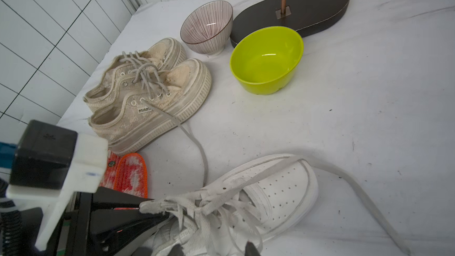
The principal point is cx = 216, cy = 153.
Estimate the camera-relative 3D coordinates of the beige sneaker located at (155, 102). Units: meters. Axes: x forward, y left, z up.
(0.326, 0.105, 0.088)
